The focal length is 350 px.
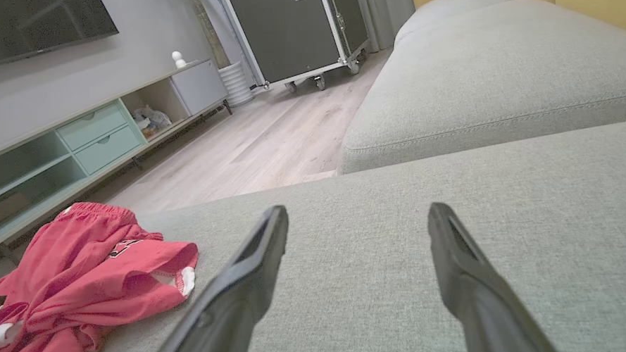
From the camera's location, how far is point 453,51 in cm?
74.7

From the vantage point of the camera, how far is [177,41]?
3172mm

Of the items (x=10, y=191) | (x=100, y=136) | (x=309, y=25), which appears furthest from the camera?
(x=309, y=25)

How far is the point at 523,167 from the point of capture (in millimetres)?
277

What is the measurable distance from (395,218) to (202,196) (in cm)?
146.9

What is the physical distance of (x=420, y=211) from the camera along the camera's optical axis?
267 millimetres

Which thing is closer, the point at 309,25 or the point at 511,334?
the point at 511,334

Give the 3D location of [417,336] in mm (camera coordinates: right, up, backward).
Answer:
(54, -84, -172)

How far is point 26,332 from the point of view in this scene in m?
0.27

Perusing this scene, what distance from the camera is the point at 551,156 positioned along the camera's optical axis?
0.28 metres

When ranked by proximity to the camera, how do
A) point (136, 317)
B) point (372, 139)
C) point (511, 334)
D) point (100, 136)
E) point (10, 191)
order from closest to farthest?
point (511, 334) < point (136, 317) < point (372, 139) < point (10, 191) < point (100, 136)

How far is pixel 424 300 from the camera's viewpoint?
189 mm

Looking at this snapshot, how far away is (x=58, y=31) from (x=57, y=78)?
28.5 cm

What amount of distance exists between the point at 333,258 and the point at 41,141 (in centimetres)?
224.0

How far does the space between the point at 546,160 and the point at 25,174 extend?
2.29 m

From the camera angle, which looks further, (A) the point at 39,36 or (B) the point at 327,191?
(A) the point at 39,36

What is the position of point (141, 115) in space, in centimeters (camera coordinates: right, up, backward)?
(-119.9, 42.1, -259.3)

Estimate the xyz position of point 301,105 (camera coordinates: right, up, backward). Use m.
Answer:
(-0.075, 0.488, -2.467)

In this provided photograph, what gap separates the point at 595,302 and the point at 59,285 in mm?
363

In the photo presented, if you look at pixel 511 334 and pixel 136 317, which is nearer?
pixel 511 334

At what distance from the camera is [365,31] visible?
3.17m

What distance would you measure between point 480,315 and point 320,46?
2637mm

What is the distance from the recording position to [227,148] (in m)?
2.22
